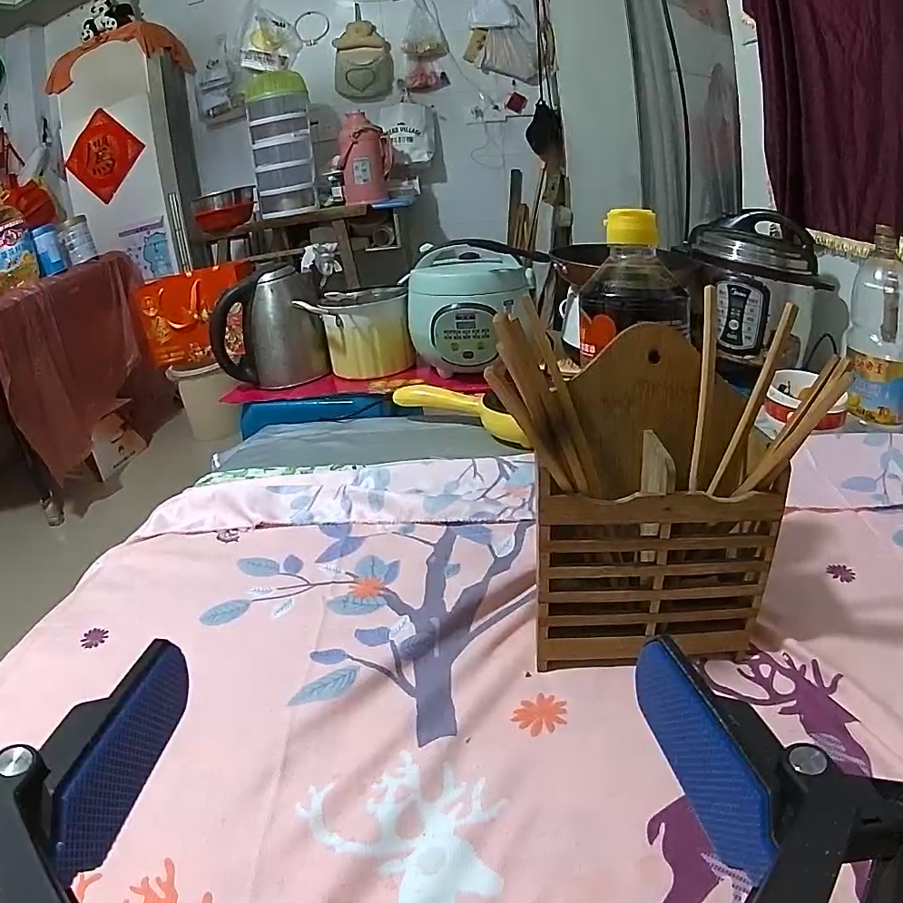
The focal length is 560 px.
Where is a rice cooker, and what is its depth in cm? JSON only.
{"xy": [465, 305], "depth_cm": 83.8}
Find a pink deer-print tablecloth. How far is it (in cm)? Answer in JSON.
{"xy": [394, 777], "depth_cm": 26.1}
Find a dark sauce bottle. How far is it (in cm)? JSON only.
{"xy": [629, 278], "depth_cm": 30.8}
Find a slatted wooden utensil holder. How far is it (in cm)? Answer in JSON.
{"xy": [656, 568], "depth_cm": 28.8}
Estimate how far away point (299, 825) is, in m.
0.236
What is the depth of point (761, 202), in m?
0.937
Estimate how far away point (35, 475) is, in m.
1.530
